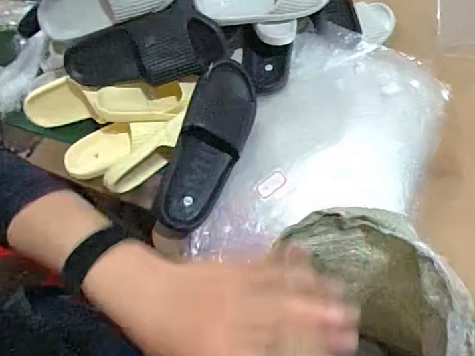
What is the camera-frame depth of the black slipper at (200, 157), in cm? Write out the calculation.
Edge pixels: (239, 63), (178, 232)
Real size across the view ≈ 29.7 cm
Size in pixels = sqrt((239 - 178)^2 + (232 - 63)^2) = 180 px
Focal length ≈ 430 px
Depth = focal length * real size / size in pixels = 430 * 29.7 / 180 = 71.0 cm
